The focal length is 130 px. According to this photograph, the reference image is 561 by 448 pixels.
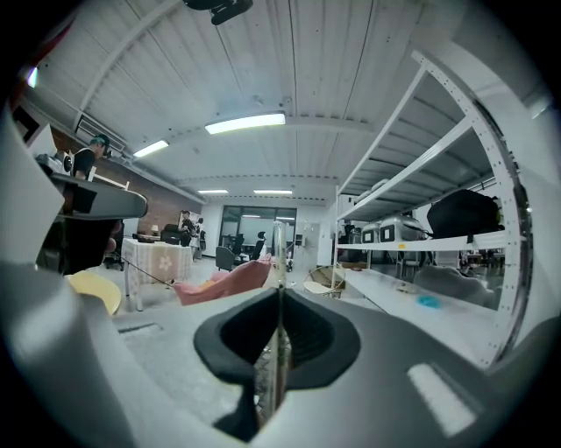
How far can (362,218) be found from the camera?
5.482ft

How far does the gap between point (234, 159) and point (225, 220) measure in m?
2.97

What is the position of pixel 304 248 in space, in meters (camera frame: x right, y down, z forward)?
(0.802, 0.958, 4.744)

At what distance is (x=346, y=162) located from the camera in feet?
8.75

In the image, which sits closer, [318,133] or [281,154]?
[318,133]

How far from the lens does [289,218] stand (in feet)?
16.65

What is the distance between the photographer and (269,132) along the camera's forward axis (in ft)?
6.76

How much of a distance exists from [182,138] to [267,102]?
1.80 metres

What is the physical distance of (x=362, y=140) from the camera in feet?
6.33

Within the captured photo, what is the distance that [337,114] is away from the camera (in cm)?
152.4

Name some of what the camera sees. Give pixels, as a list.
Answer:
- slim utensil (278, 249)

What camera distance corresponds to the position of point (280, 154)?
2684mm

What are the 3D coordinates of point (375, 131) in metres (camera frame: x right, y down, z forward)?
(1.429, -1.410, 1.534)

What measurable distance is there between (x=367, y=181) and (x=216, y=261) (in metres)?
2.75

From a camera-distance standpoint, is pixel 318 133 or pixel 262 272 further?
pixel 318 133

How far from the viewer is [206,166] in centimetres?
322.1

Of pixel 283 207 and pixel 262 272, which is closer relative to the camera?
pixel 262 272

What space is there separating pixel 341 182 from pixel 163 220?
590.7cm
